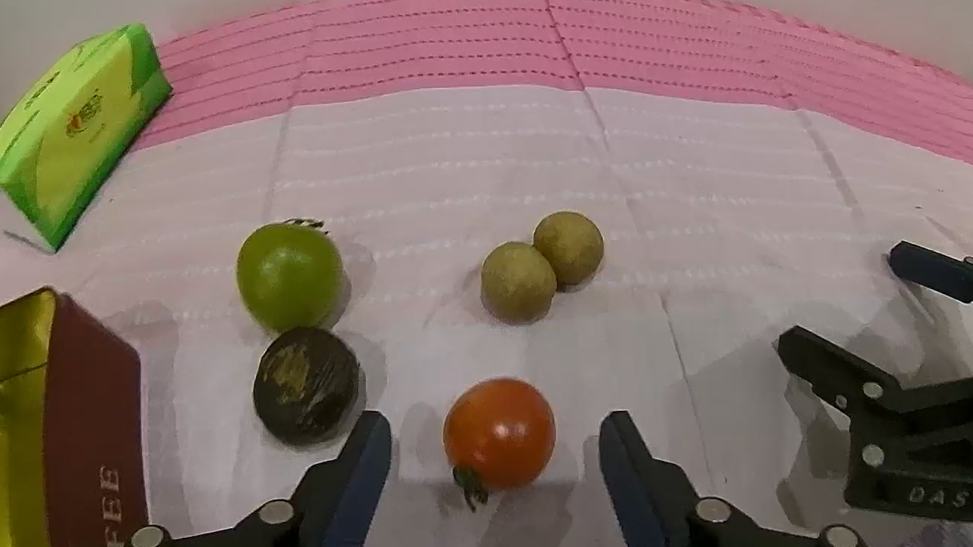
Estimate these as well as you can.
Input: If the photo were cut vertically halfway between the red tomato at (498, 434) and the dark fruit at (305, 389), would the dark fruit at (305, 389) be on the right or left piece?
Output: left
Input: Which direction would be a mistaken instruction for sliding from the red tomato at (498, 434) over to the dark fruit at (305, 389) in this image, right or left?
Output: right
